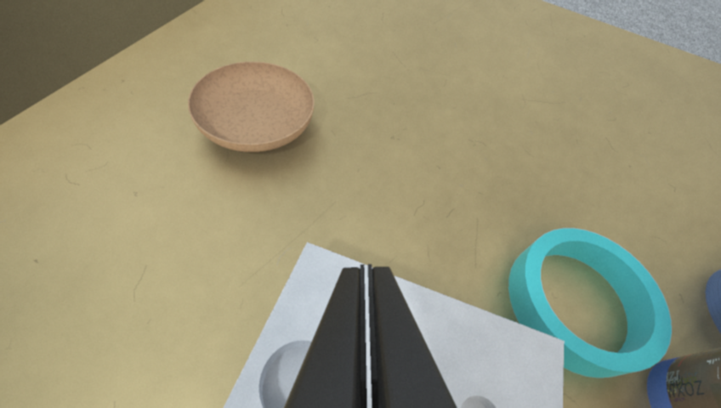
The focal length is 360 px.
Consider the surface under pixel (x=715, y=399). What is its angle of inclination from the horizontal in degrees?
90
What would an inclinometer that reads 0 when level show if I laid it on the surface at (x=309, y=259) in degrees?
0
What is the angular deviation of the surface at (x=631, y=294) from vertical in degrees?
0
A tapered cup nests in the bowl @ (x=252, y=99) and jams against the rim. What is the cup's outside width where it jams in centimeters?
9.7
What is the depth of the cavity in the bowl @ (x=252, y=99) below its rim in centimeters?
1.9
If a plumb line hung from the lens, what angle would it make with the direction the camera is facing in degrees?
34
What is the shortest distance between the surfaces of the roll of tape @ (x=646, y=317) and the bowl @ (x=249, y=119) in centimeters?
19.1
